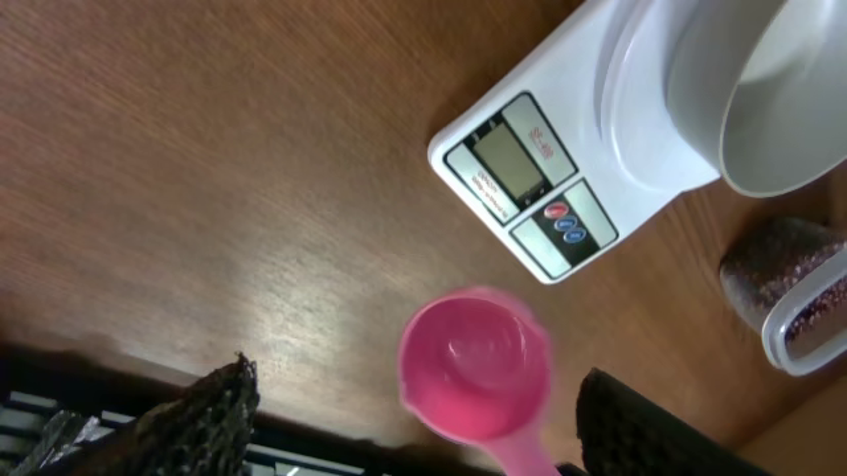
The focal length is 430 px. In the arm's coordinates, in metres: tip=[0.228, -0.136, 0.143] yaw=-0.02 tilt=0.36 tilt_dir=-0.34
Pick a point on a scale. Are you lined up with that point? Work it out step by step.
Scale: pixel (565, 158)
Where the gripper would land: (319, 148)
Gap right in the picture ≈ 0.134 m
Gap up in the picture ≈ -0.013 m
Picture right, in the arm's axes = (cos(yaw), sin(yaw)) = (cos(-0.02), sin(-0.02)) = (1.000, -0.020)
Picture up, in the arm's axes = (-sin(yaw), cos(yaw)) = (0.020, 1.000)
Move = gap right × picture right + gap up × picture up = 0.134 × (1.000, -0.020) + (-0.013) × (0.020, 1.000) = (0.134, -0.016) m
New position = tip + move = (0.228, -0.136) + (0.134, -0.016) = (0.362, -0.152) m
Distance to move = √(0.134² + (-0.016)²) = 0.135 m
Lined up (within 0.02 m)? 0.135 ≥ 0.02, so no
